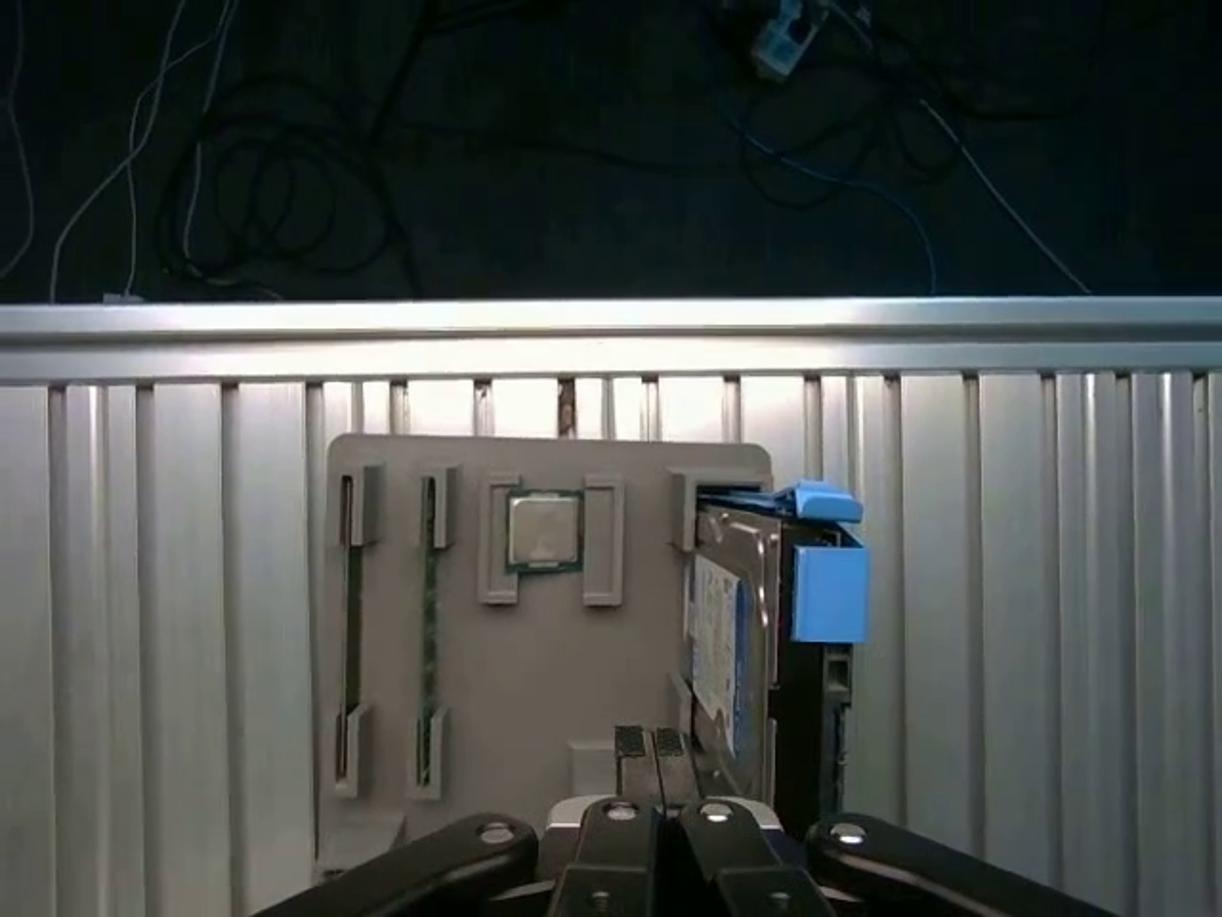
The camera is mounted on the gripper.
For the processor chip, is its width over 0.02 metres? Yes or no?
Yes
How far do you reckon the disk near (755, 612) is from the processor chip near (545, 530), in metres? Tell me briefly.
About 0.141 metres.
Measure the grey holder tray near (554, 698) to the ribbed counter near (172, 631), straight line. Report lengths in metres. Tell me briefly.
Approximately 0.183 metres.
How much distance separates the camera from the processor chip, in metres? Answer in a sentence.
I'd estimate 0.346 metres.
